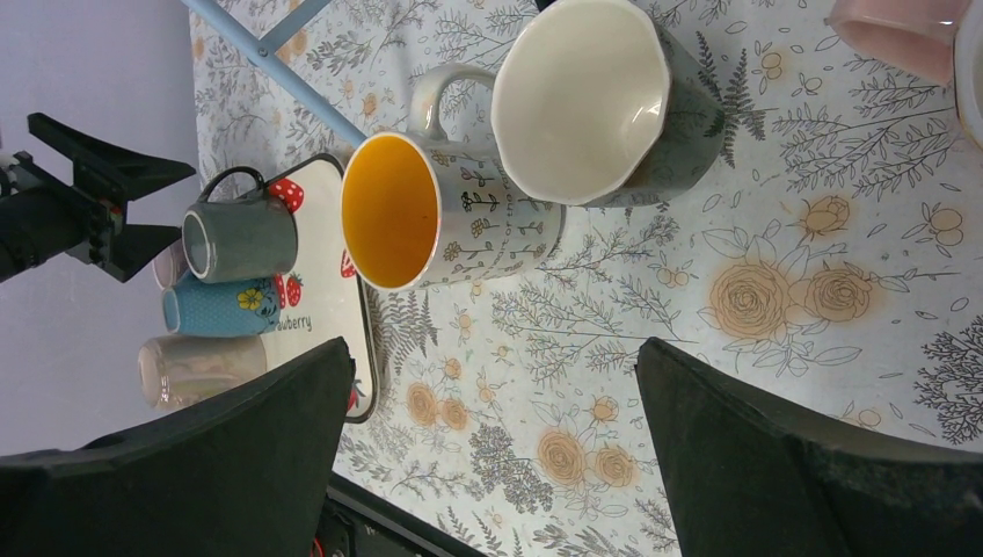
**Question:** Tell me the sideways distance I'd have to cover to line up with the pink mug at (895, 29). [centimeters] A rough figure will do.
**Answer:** right: 12 centimeters

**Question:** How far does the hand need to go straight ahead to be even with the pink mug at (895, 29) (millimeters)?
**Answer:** about 76 millimeters

